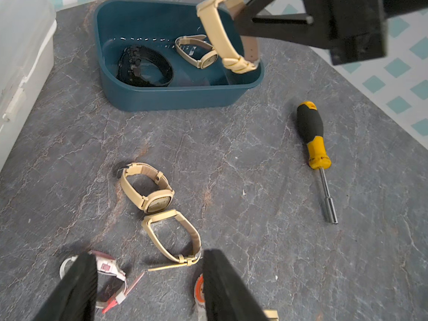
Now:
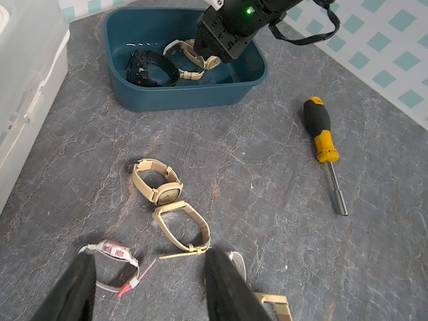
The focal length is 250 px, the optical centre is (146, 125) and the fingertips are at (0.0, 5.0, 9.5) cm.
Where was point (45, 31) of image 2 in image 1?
[28, 21]
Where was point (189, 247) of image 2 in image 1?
[179, 258]
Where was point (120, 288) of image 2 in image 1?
[106, 302]
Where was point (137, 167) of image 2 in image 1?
[126, 172]
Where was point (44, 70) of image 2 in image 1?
[27, 65]
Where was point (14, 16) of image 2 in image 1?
out of view
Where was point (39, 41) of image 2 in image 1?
[21, 32]
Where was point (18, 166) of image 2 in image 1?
out of view
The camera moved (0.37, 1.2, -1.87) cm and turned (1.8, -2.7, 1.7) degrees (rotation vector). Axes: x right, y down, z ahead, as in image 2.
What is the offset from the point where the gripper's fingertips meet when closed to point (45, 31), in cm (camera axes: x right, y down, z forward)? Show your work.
In image 1: (28, 21)
Lens distortion: small
Corrected for the turn = (28, 21) rotated by (-1.8, 2.7, -1.7) degrees = (41, 35)
Shift in x = 41 − 45 = -4 px, too small to triangulate
Estimated depth ≈ 28.5 cm
Right of the camera ≈ -11.5 cm
Down from the camera ≈ -10.1 cm
From the fingertips = (right, down, depth) − fingertips = (-11.5, -10.1, 28.5) − (0.0, 5.0, 9.5) = (-11.5, -15.1, 19.0) cm
Between the fingers? no
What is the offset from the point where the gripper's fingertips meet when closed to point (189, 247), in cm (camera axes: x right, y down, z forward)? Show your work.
In image 1: (179, 258)
Lens distortion: small
Corrected for the turn = (179, 258) rotated by (-1.8, 2.7, -1.7) degrees = (196, 268)
Shift in y = 268 − 247 = 21 px
Pixels from centre = 268 − 125 = 143 px
Depth = (focal length × move down − pixels from centre × move ahead) / shift = (250 × 1.2 − 143 × (-1.87)) / 21 = (300 − (-267.41)) / 21 = 567.41 / 21 = 27.0 cm
Right of the camera ≈ 4.6 cm
Down from the camera ≈ 12.3 cm
From the fingertips = (right, down, depth) − fingertips = (4.6, 12.3, 27.0) − (0.0, 5.0, 9.5) = (4.6, 7.3, 17.5) cm
Between the fingers? no
